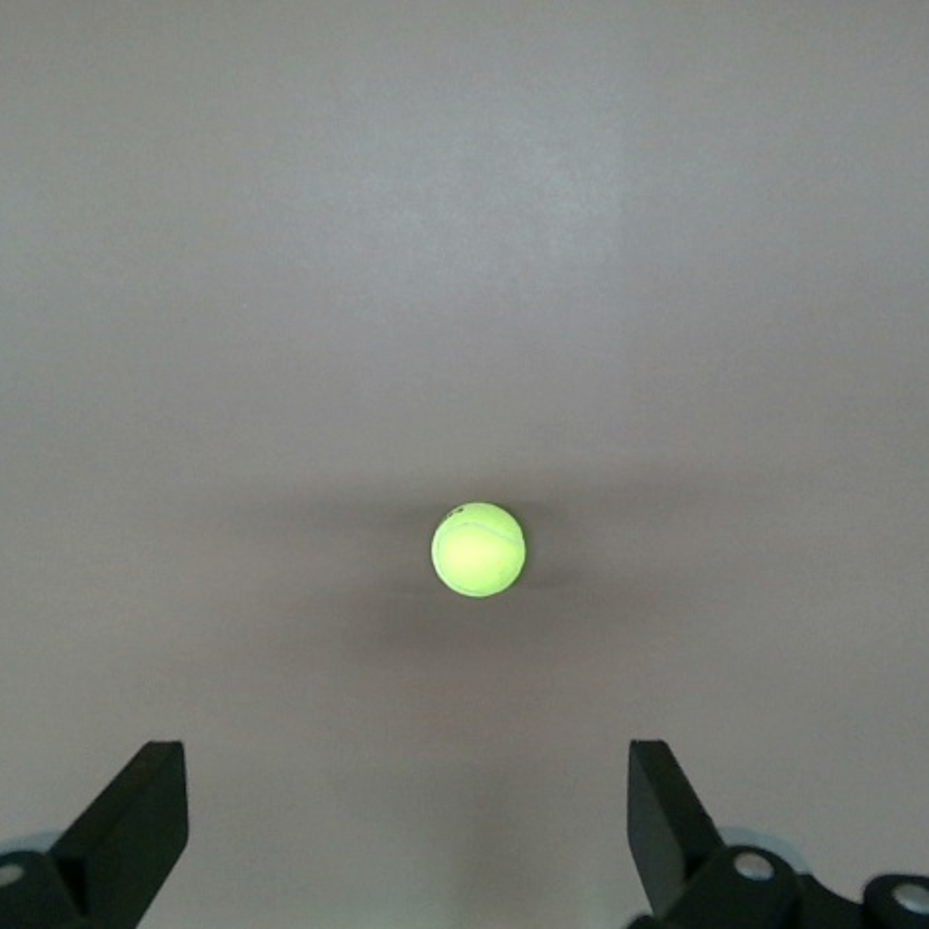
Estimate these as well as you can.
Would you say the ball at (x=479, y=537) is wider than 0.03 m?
yep

